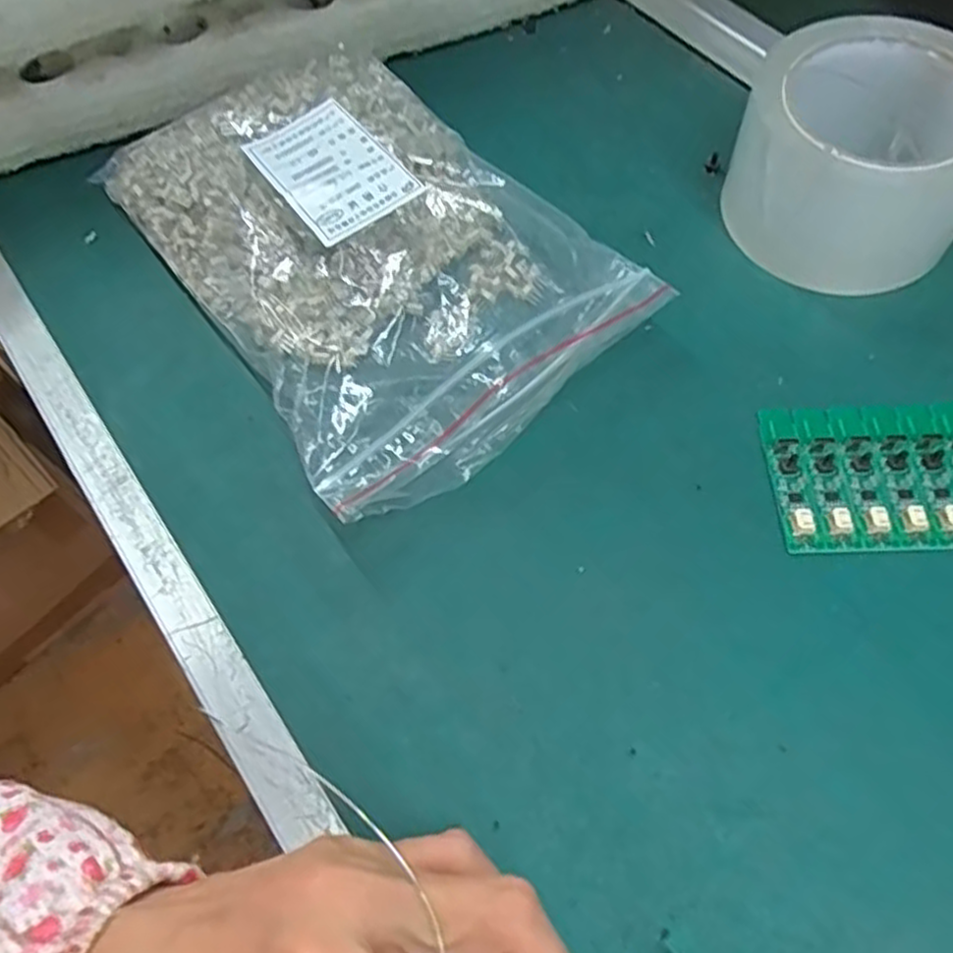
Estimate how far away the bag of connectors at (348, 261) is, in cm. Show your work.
Edge pixels: (218, 95), (483, 469)
True span ≈ 20.5 cm
Apparent span = √((483 - 218)² + (469 - 95)²) = 458 px
Focal length ≈ 760 px
Distance = focal length · true span / apparent span = 760 · 20.5 / 458 = 34.0 cm
